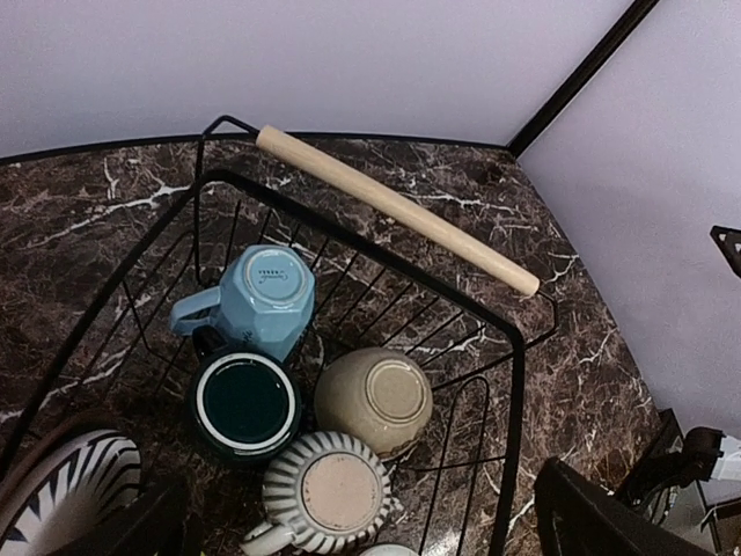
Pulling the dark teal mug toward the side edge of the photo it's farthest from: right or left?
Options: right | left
right
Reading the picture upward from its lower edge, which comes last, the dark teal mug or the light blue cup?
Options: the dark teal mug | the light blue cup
the light blue cup
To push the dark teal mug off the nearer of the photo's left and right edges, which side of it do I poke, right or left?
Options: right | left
right
